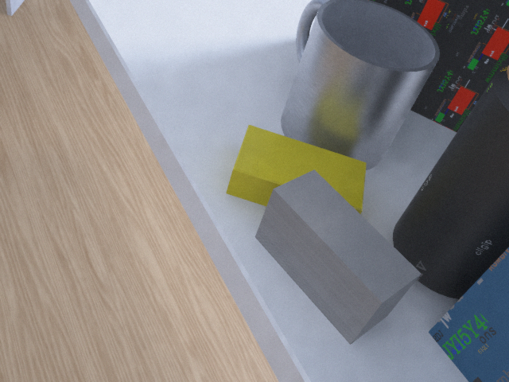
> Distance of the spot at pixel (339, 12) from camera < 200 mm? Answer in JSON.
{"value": false}
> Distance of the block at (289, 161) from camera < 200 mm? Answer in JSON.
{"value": false}
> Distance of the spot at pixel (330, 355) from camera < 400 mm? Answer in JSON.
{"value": true}
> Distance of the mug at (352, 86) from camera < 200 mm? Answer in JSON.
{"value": false}
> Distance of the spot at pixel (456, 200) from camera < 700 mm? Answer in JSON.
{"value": true}
